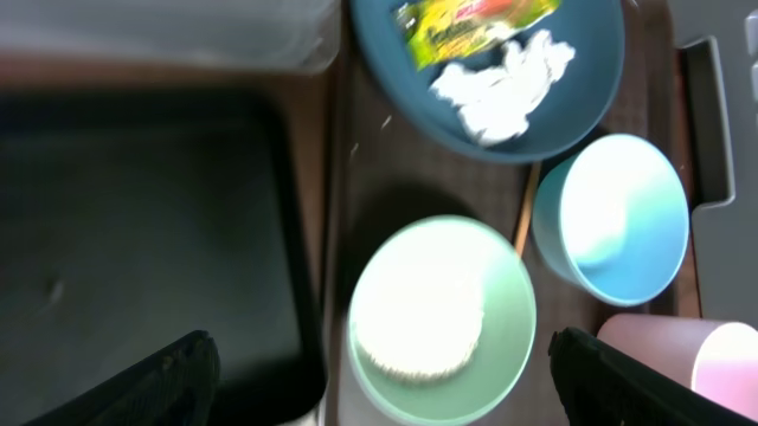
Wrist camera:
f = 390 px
<question>For my lab report, what is the width of the light blue bowl at (611, 213)?</question>
<answer>11.7 centimeters</answer>
<question>Tell me how far it is between the pale green bowl at (451, 238) and the matte black tray at (154, 250).</question>
<answer>18.0 centimeters</answer>
